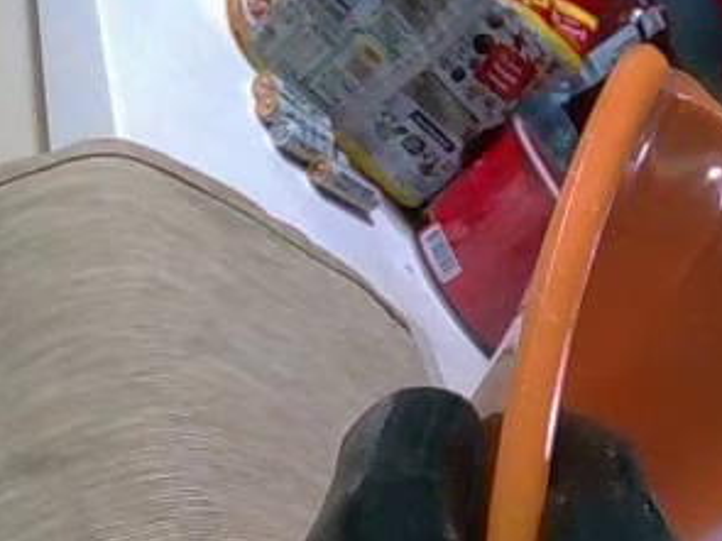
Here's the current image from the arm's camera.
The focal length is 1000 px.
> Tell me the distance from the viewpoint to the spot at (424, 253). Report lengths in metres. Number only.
0.550
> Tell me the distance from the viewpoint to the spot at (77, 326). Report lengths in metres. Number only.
0.299
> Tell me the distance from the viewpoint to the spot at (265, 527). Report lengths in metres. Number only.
0.277
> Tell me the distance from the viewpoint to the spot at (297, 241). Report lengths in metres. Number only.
0.417
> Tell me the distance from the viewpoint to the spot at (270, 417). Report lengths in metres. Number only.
0.318
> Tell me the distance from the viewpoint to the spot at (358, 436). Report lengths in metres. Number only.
0.085
